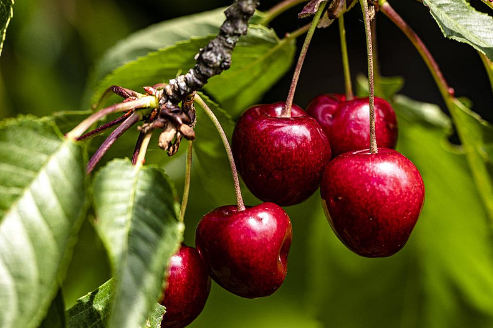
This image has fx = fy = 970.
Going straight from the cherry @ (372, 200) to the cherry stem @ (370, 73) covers thirty millimetres.
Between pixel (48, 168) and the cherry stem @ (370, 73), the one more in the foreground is pixel (48, 168).
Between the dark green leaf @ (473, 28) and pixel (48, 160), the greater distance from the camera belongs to the dark green leaf @ (473, 28).
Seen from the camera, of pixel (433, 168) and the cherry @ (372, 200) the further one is pixel (433, 168).
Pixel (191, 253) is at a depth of two hundred twenty millimetres.
